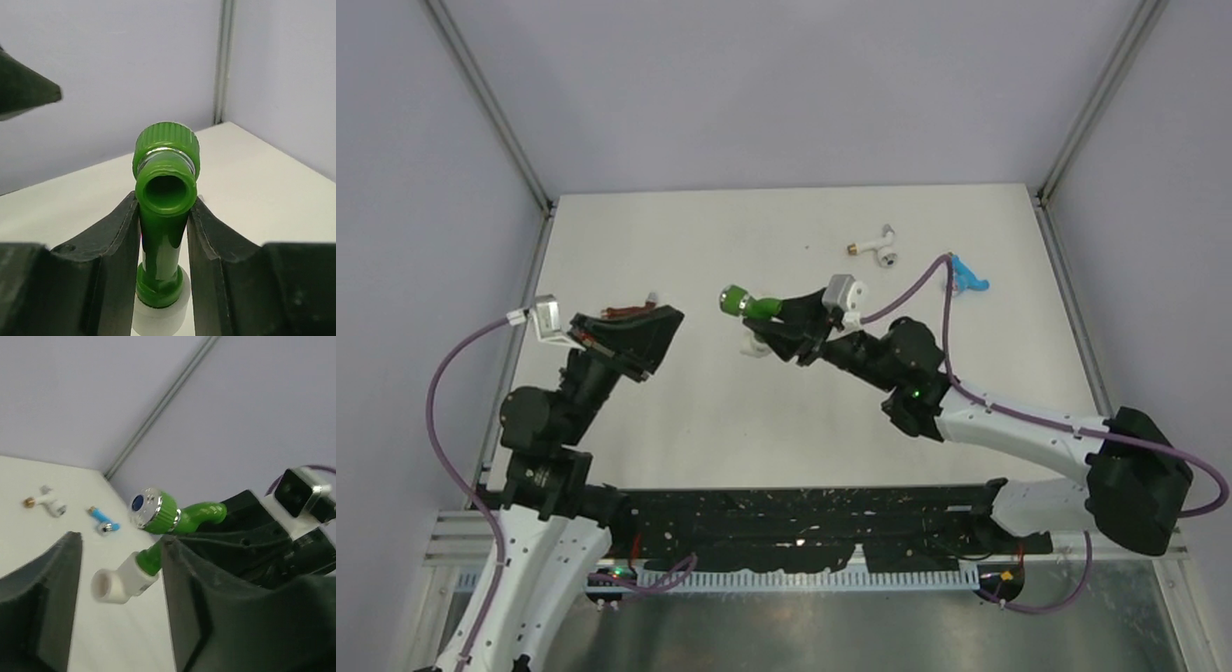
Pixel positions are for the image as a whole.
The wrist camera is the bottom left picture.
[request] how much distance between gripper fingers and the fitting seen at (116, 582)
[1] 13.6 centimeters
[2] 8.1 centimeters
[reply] 1
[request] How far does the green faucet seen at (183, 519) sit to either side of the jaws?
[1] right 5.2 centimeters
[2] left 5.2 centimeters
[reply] 1
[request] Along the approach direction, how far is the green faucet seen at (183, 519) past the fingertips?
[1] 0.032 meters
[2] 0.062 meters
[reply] 2
